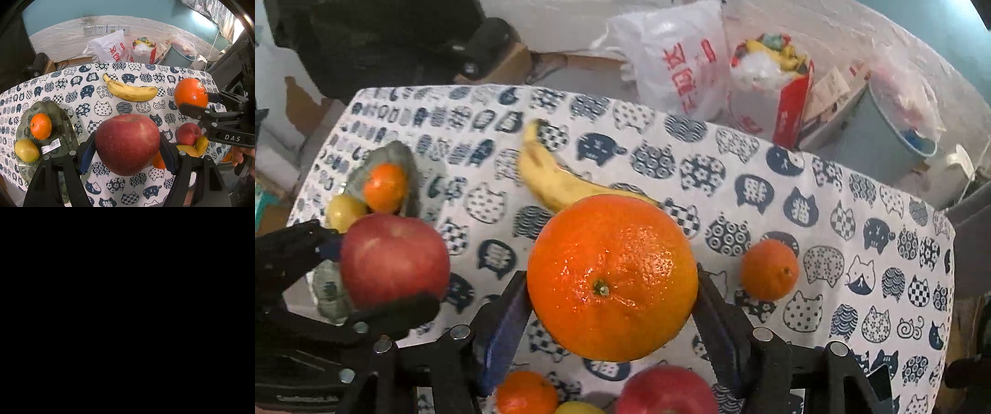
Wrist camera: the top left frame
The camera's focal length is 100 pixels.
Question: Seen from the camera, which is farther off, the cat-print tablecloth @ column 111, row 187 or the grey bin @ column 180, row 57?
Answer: The grey bin

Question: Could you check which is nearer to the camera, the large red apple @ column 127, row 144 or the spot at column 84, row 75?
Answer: The large red apple @ column 127, row 144

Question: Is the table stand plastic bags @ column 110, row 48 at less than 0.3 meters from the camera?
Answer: No

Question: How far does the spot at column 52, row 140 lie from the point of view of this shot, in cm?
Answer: About 18 centimeters

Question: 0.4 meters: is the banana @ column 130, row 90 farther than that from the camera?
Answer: No

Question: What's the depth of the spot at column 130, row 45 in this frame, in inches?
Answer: About 24 inches

